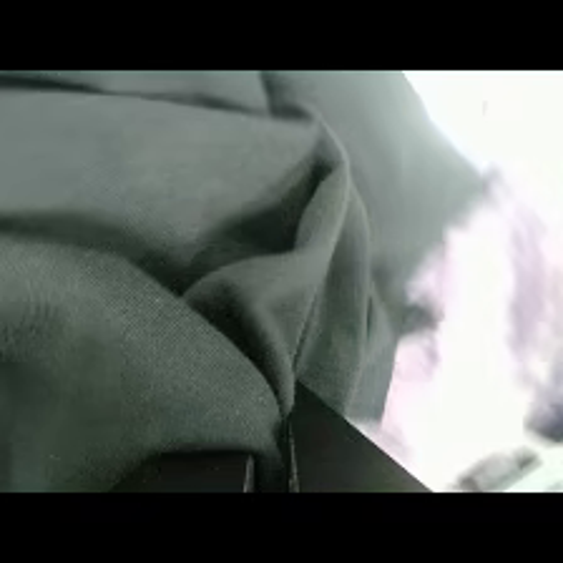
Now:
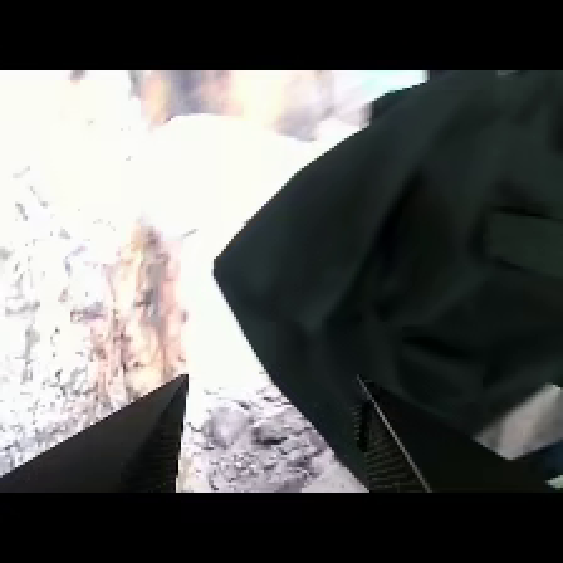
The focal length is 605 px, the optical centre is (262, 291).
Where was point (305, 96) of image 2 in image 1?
out of view
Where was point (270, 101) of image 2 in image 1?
out of view
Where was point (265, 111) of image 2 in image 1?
out of view
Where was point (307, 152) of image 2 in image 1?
out of view
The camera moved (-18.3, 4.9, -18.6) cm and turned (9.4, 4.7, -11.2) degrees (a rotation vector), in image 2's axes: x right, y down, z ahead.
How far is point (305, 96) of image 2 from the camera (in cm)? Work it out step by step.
Same point in image 1: out of view, so can't triangulate
Depth by eye: about 31.5 cm
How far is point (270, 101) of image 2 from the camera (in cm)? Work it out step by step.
Same point in image 1: out of view, so can't triangulate
Depth by eye: about 30.6 cm
